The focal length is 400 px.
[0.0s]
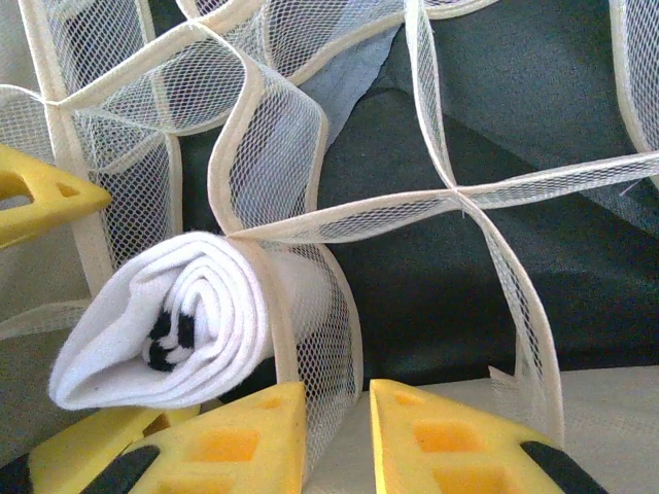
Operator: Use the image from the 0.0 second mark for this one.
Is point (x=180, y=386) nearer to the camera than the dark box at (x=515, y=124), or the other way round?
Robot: Point (x=180, y=386).
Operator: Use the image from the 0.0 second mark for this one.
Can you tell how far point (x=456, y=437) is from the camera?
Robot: 72 millimetres.
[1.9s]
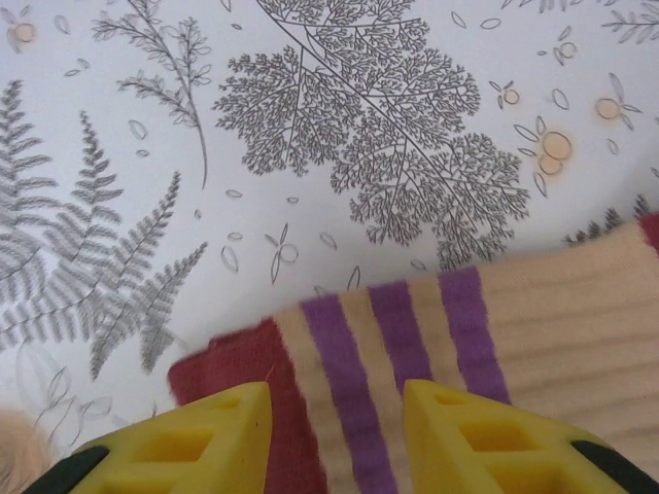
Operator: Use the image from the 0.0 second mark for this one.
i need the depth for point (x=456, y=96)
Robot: 163 millimetres.
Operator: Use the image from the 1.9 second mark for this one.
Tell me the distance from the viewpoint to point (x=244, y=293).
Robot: 143 millimetres.
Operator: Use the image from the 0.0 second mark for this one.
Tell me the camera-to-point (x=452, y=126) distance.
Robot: 166 millimetres.
